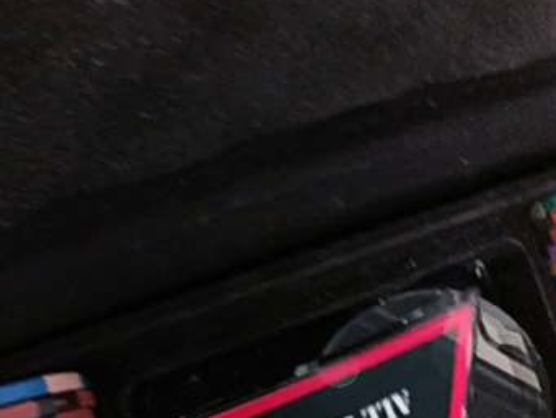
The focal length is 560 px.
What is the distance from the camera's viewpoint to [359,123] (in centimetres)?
10.6

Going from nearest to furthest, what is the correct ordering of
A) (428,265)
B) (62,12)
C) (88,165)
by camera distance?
(62,12) → (88,165) → (428,265)

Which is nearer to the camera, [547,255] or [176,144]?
[176,144]

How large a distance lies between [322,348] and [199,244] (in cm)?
3.7

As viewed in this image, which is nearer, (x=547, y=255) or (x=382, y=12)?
(x=382, y=12)

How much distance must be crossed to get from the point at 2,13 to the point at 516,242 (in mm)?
111

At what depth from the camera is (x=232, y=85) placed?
0.095 meters

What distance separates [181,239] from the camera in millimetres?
96

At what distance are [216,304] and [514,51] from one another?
84 millimetres

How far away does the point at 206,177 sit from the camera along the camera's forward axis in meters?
0.100

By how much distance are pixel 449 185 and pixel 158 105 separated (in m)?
0.057

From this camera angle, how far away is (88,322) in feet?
0.303

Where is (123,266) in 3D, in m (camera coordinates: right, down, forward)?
(-0.027, 0.010, 0.094)

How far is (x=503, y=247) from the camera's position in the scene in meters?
0.121

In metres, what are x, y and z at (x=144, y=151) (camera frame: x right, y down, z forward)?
(-0.023, -0.010, 0.096)

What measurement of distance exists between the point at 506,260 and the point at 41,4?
0.362 feet

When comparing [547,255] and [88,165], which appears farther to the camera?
[547,255]

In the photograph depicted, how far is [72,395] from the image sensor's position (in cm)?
9.2

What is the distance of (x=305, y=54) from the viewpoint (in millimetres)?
96

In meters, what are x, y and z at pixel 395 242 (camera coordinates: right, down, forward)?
(0.021, 0.006, 0.100)

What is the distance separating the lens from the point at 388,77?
10.6 centimetres

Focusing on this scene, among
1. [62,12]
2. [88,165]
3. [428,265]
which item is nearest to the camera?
[62,12]
